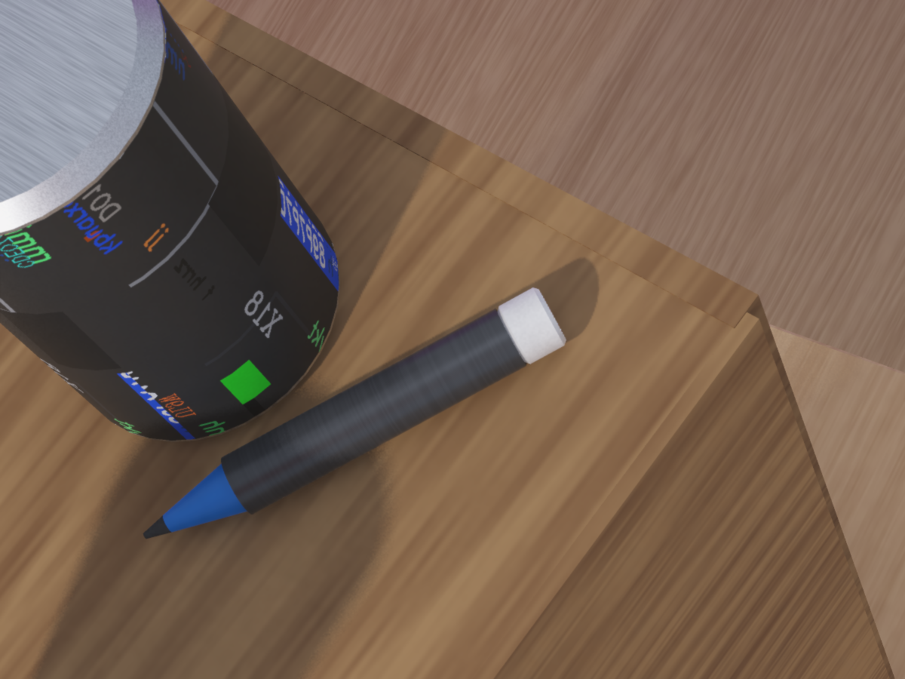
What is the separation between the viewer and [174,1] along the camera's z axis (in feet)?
1.755

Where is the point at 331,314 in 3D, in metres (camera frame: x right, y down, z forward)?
(-0.030, -0.006, 0.463)

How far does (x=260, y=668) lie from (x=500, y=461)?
7.3 centimetres

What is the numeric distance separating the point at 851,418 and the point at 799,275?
0.955 metres

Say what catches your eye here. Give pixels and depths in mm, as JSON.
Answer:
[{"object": "marker", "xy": [371, 413], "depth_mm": 437}]

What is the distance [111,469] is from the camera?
470 millimetres

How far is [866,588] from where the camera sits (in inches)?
35.22

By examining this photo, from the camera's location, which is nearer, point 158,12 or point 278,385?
point 158,12

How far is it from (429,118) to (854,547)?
1268mm

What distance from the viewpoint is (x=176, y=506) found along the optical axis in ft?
1.463

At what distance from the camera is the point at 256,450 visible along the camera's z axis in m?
0.441

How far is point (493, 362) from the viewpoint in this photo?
436 millimetres

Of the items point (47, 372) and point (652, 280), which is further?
point (47, 372)

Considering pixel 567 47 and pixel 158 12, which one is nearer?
pixel 158 12

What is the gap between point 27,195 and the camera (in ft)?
1.219

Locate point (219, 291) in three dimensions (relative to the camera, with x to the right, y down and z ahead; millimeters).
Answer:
(-52, -11, 419)

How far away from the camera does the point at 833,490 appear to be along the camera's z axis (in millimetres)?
922

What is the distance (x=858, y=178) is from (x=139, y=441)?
1525 millimetres
